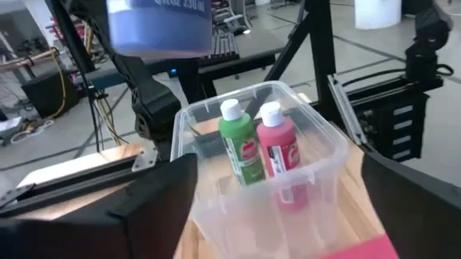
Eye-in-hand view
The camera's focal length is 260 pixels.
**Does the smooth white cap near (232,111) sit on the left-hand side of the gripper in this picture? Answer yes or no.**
Yes

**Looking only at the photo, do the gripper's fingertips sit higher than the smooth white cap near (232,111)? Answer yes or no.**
No

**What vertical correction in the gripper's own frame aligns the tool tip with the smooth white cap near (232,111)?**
6.2 cm down

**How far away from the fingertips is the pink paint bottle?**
21.8 cm

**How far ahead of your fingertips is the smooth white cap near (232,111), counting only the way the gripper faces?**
25.1 cm

